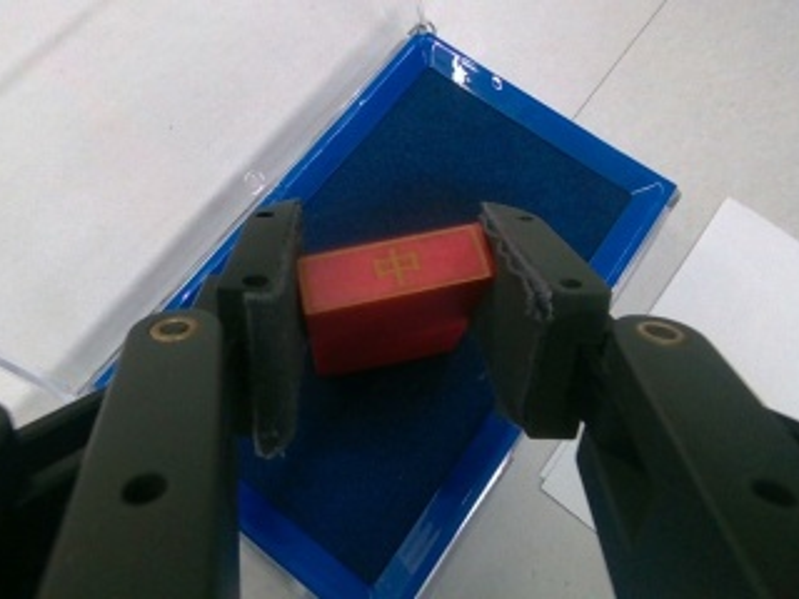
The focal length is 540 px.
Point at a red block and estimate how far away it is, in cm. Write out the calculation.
Position in the image: (390, 300)
Edge pixels: (306, 318), (490, 280)
Span in the image = √((490 - 306)² + (318 - 280)²) = 188 px
Physical span ≈ 3.5 cm
Depth = focal length × physical span / span in the image = 540 × 3.5 / 188 = 10.1 cm
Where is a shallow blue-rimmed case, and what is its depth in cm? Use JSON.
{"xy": [523, 150], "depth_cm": 14.6}
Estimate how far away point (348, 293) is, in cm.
9.7
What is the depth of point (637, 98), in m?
0.17
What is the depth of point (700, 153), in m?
0.16
